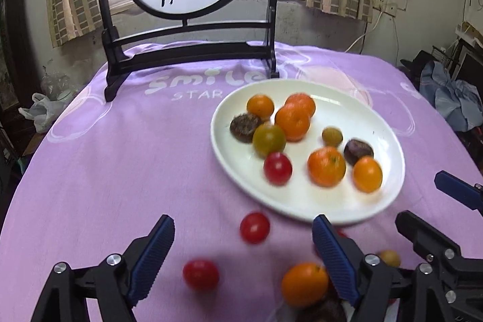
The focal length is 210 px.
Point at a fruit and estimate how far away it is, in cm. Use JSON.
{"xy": [327, 168], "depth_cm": 19.8}
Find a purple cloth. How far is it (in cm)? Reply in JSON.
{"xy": [121, 163], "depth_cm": 23.8}
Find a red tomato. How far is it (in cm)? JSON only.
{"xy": [201, 274], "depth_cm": 14.2}
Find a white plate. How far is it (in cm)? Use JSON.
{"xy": [300, 200], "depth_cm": 20.5}
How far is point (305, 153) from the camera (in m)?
0.250
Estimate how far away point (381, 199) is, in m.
0.181
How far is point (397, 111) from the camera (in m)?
0.322
